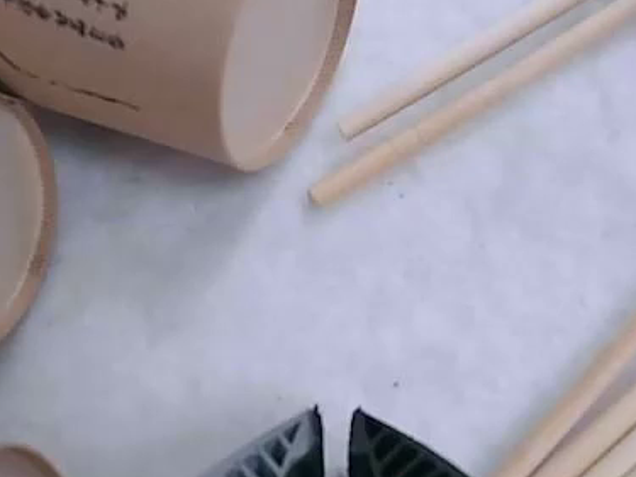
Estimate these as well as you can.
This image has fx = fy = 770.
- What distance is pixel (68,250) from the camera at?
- Looks like 6.7 inches.
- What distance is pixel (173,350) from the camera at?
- Looks like 6.3 inches.
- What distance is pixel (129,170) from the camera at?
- Looks like 6.7 inches.
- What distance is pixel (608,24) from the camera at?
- Looks like 6.1 inches.
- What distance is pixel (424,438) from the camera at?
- Looks like 5.7 inches.
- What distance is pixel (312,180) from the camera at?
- Looks like 6.3 inches.
